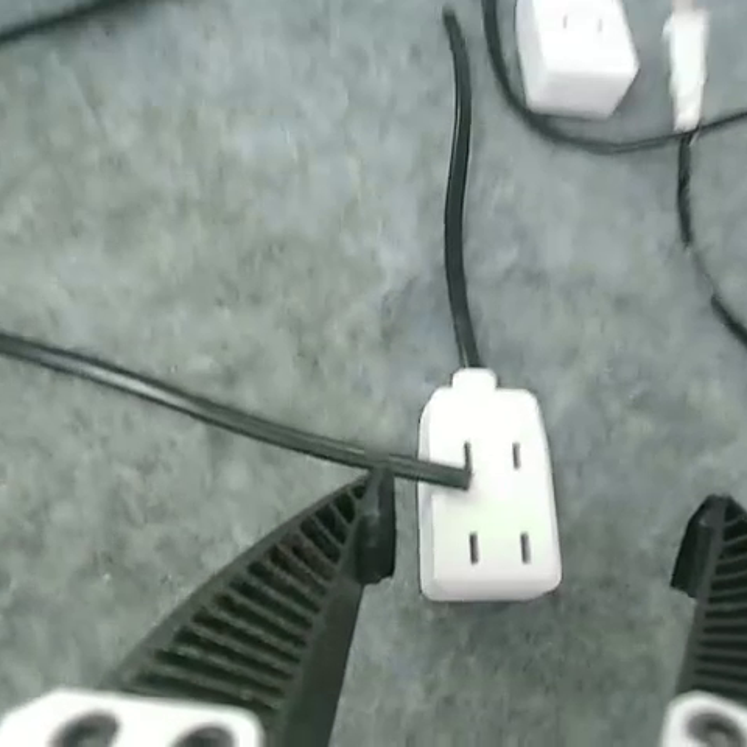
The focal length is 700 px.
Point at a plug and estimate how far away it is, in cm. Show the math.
Position in the image: (489, 537)
Edge pixels: (486, 370), (491, 599)
Size in pixels = sqrt((491 - 486)**2 + (599 - 370)**2) = 229 px
True size ~ 5.7 cm
Depth = focal length * true size / size in pixels = 700 * 5.7 / 229 = 17.4 cm
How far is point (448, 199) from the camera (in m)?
0.204
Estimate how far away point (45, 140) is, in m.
0.187
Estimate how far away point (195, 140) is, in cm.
19.6
